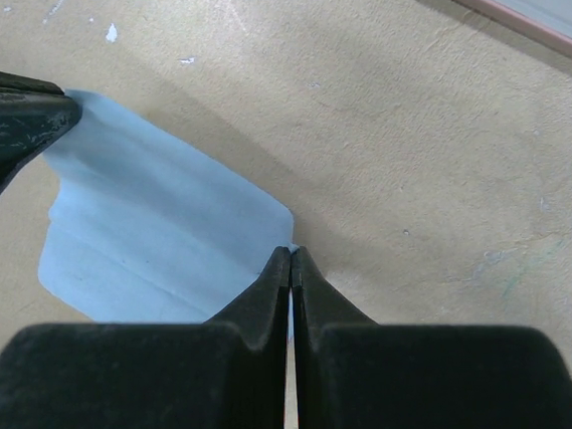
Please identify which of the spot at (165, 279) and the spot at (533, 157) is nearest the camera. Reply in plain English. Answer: That would be the spot at (533, 157).
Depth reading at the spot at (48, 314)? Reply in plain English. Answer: Roughly 22.5 cm from the viewpoint.
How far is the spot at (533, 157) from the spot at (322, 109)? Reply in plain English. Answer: It's about 8.3 cm.
